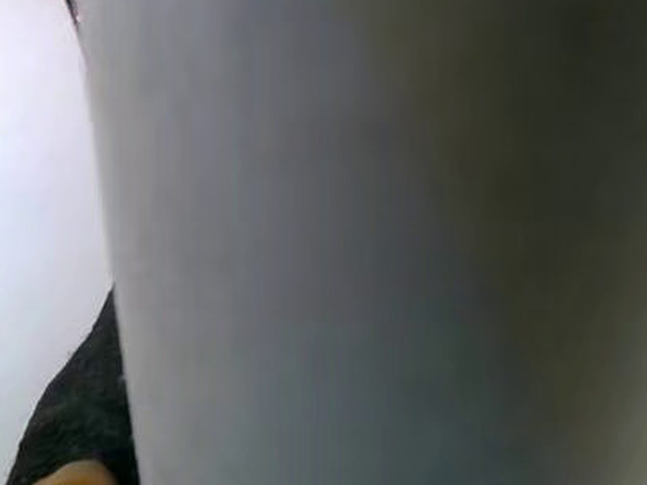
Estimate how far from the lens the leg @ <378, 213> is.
4.7 cm
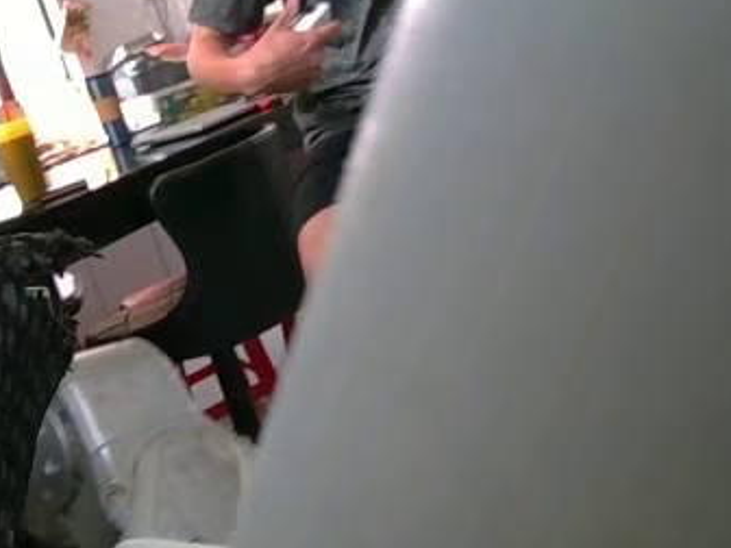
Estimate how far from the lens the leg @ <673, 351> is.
7.0 cm
